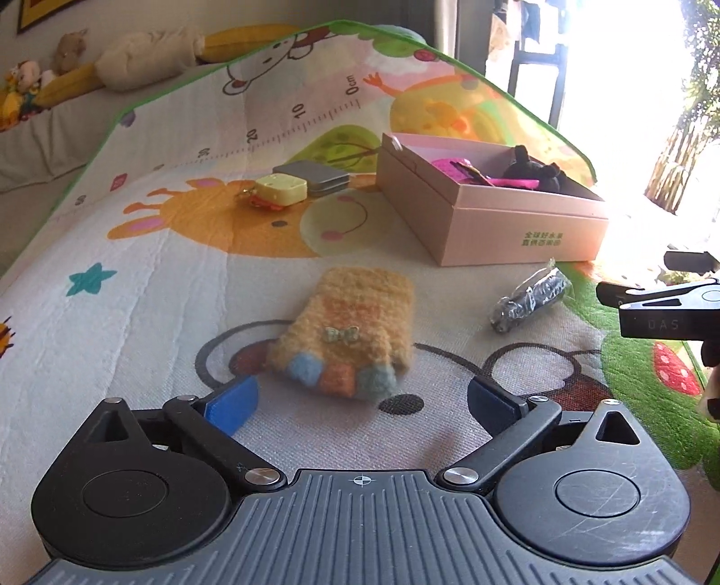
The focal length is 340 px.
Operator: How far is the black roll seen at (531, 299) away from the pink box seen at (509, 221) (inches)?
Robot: 2.9 inches
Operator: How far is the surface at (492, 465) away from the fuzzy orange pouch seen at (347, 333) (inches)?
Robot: 4.5 inches
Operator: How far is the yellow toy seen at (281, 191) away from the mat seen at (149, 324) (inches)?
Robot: 7.1 inches
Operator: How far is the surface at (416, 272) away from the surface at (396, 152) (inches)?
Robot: 5.9 inches
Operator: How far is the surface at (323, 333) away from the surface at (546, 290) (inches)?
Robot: 6.1 inches
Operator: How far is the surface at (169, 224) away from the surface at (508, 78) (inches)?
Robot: 137.2 inches
